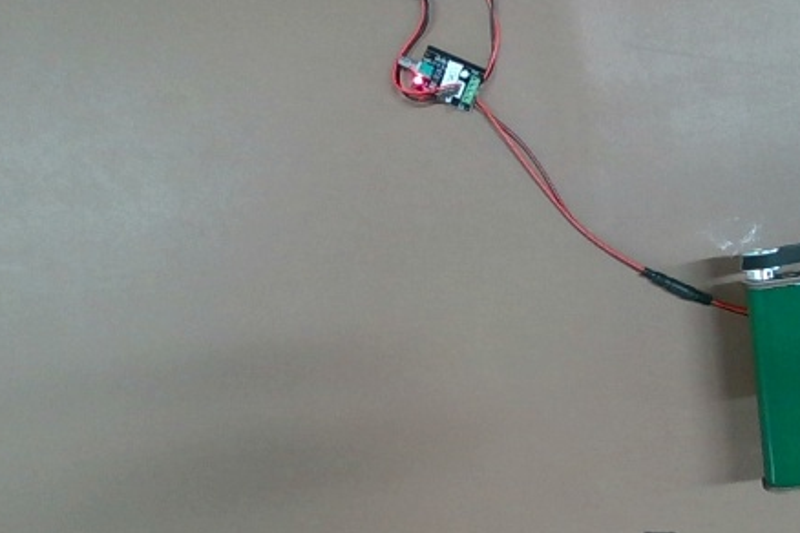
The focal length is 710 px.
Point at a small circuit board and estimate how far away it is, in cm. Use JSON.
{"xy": [459, 77], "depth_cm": 54.3}
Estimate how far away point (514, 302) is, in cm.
57.4
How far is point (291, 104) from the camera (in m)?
0.559
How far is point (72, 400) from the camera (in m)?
0.593
